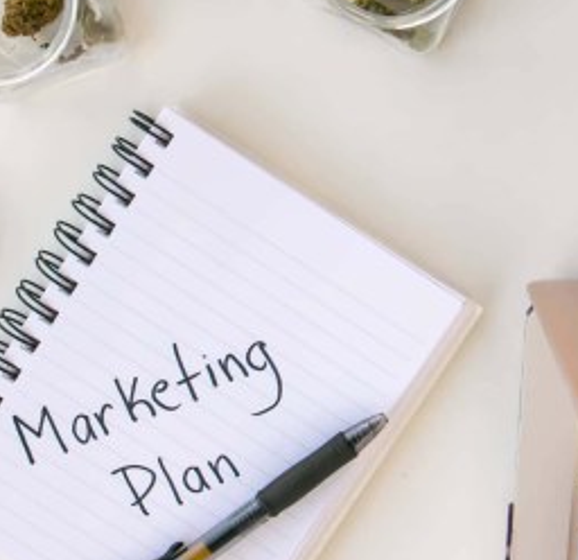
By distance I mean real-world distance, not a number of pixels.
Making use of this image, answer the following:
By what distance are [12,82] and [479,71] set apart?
238 mm

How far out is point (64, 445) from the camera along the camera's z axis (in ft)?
2.25

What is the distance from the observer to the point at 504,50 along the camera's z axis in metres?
0.64

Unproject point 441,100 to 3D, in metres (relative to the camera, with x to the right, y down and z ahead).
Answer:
(0.08, -0.09, 0.64)

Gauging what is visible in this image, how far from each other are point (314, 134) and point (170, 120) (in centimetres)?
8

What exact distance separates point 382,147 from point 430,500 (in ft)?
0.63

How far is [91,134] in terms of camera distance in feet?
2.20

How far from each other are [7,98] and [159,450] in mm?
204

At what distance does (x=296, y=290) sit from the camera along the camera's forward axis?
2.18ft

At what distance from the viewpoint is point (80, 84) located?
2.19 ft

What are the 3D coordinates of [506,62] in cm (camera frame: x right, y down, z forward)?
(11, -11, 64)

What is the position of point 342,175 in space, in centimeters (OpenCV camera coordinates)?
(3, -6, 66)

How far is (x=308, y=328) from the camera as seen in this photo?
67cm

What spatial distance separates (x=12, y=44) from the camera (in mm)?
650

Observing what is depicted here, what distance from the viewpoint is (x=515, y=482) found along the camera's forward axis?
652 millimetres

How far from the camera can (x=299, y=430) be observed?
67 cm

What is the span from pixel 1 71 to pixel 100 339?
151 mm

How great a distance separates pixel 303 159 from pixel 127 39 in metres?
0.11
